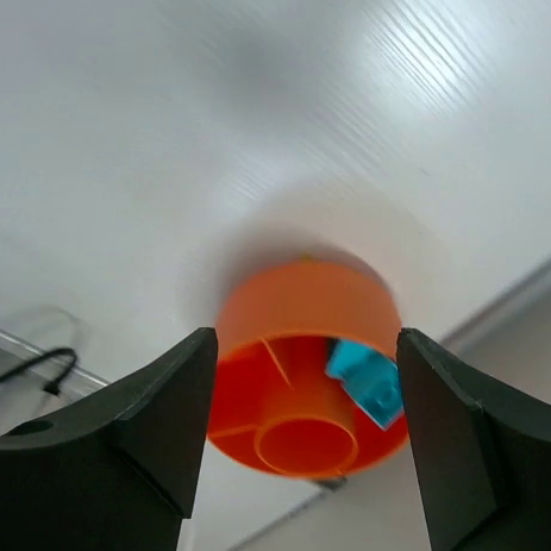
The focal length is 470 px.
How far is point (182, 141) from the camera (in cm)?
29.7
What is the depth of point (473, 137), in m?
0.296
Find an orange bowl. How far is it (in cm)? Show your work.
Pixel: (304, 301)
Edges: (304, 478), (321, 259)
Apparent size = √((321 - 304)² + (478 - 259)²) = 220 px
Physical size ≈ 14.6 cm
Depth = focal length × physical size / apparent size = 470 × 14.6 / 220 = 31.2 cm
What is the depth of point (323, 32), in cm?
26.2
